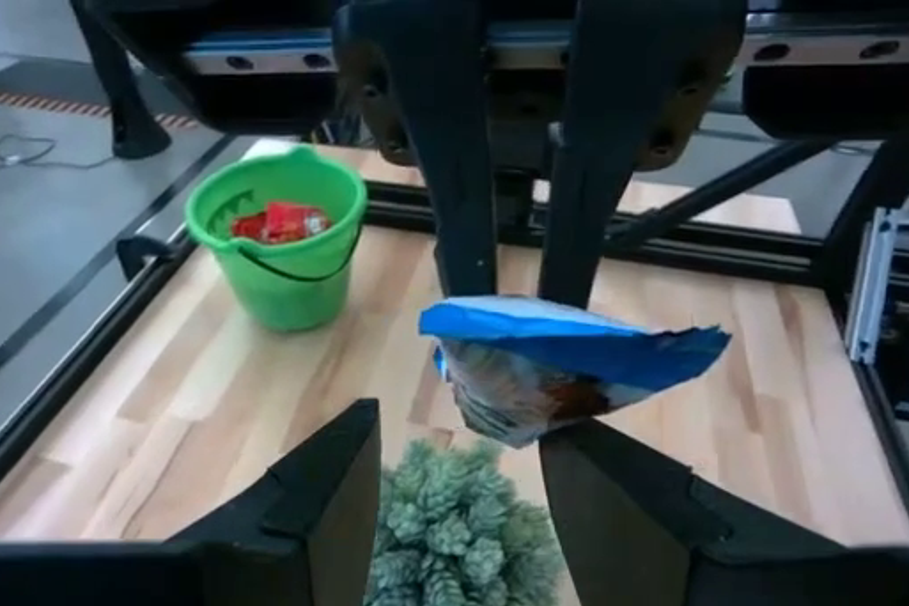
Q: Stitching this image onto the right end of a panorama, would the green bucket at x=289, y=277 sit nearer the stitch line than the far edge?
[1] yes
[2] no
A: 1
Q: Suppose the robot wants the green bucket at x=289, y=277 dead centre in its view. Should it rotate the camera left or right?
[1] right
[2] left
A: 2
